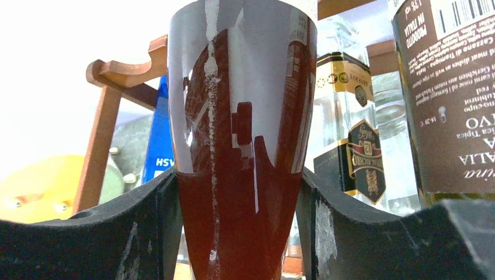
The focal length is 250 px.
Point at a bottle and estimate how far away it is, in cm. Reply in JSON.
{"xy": [243, 42], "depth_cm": 10.1}
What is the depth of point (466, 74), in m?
0.082
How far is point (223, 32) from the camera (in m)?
0.101
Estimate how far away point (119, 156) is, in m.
0.686
